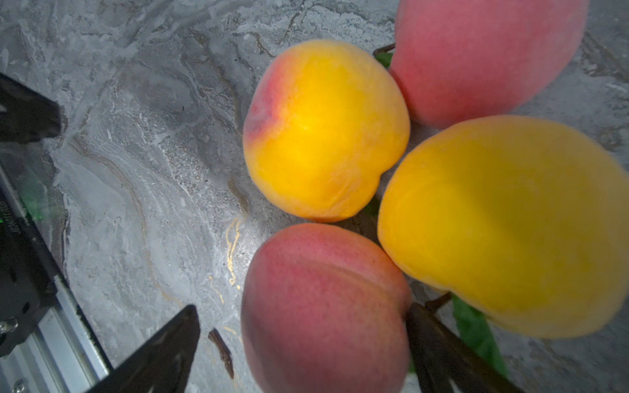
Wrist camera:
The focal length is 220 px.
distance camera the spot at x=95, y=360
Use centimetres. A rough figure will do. 18 centimetres.
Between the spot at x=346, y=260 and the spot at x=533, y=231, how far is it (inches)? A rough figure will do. 2 inches.
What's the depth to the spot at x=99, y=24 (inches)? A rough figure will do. 9 inches.
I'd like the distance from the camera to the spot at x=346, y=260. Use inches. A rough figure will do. 3 inches.
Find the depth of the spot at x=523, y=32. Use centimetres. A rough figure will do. 8 centimetres.
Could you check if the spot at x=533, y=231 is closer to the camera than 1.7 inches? Nope.
